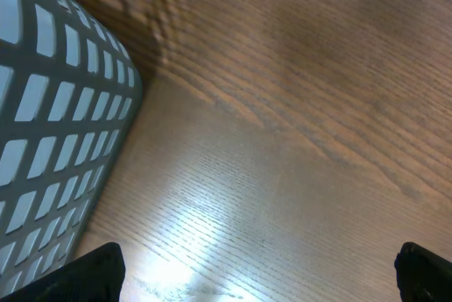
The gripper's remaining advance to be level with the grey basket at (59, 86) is 84mm.
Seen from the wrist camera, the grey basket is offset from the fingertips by 108mm to the left.
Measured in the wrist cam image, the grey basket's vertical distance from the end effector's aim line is 40mm up.
